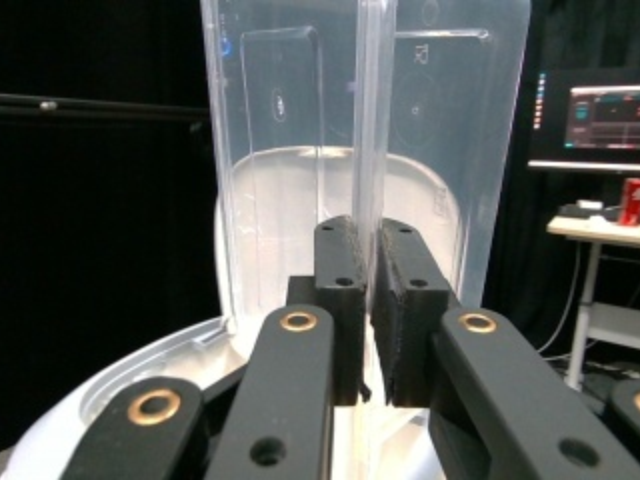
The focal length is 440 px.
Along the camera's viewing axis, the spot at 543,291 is 191.0 cm out.
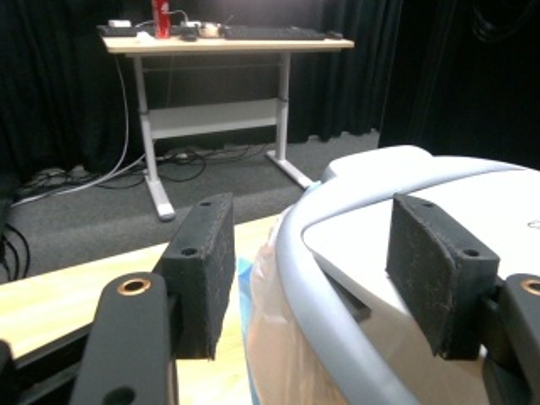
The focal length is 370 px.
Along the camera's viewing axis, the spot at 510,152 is 128.3 cm out.
